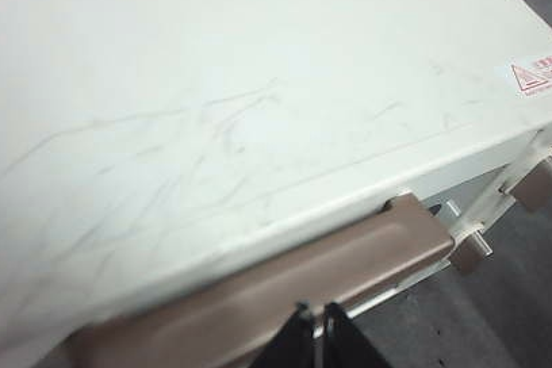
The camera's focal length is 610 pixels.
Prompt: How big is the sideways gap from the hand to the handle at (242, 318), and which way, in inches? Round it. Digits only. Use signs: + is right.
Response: -1

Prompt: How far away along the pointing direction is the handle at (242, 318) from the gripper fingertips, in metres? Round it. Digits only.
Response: 0.04

